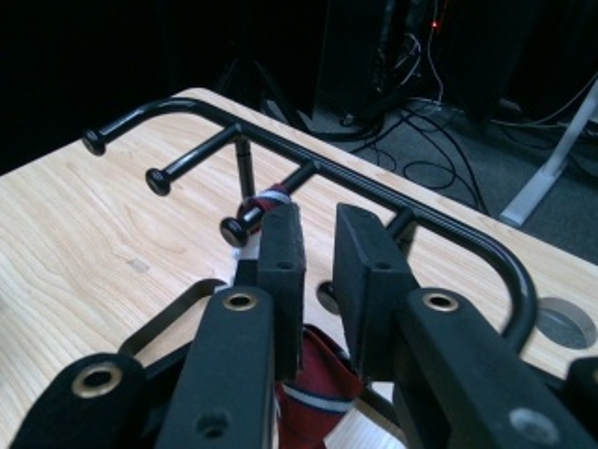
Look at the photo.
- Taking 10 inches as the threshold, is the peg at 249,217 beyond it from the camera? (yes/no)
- No
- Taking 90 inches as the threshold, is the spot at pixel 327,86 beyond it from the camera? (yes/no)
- No
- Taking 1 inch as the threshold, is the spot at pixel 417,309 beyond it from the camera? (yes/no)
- Yes
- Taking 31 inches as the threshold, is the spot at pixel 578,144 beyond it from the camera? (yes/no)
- Yes
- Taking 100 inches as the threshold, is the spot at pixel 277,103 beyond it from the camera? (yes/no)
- No
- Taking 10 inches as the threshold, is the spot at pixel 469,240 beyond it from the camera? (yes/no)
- No
